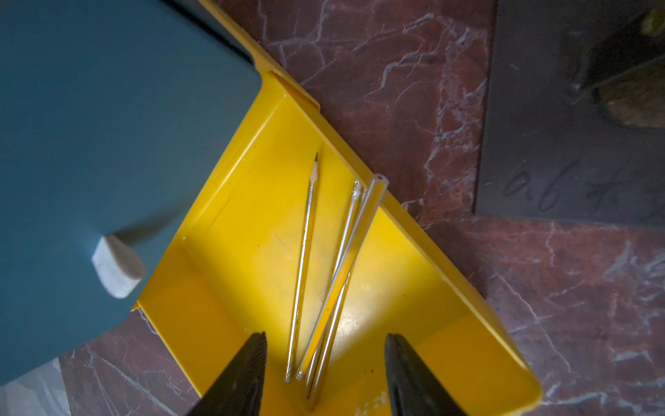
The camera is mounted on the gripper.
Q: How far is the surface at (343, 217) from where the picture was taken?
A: 17.3 centimetres
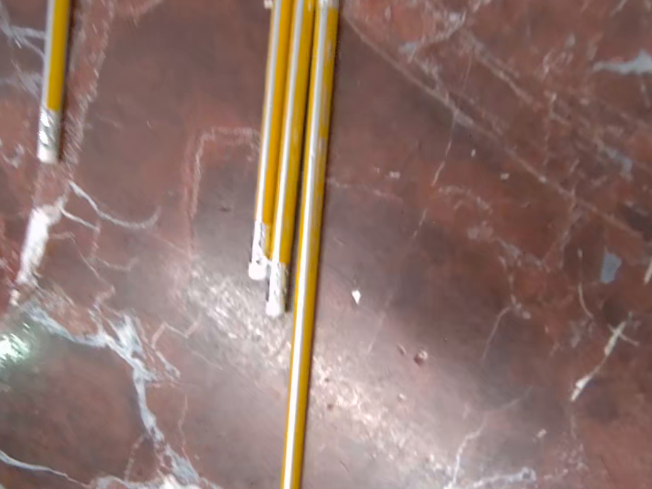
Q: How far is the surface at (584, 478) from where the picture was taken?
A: 15.3 centimetres
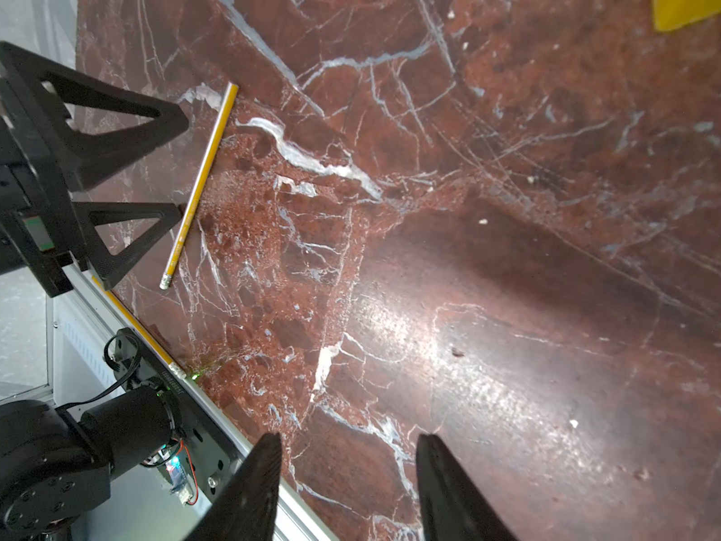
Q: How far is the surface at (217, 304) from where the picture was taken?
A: 25.9 centimetres
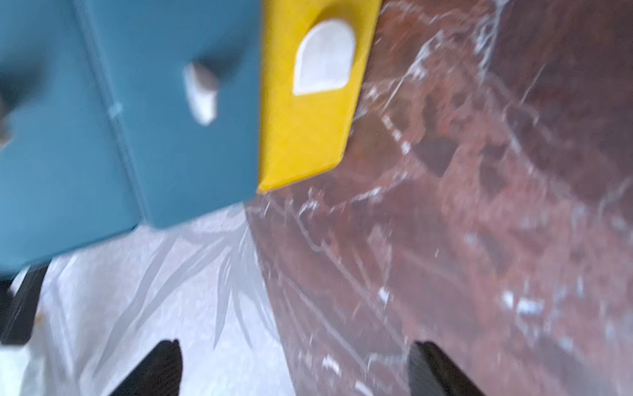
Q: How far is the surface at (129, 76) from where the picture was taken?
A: 12.6 centimetres
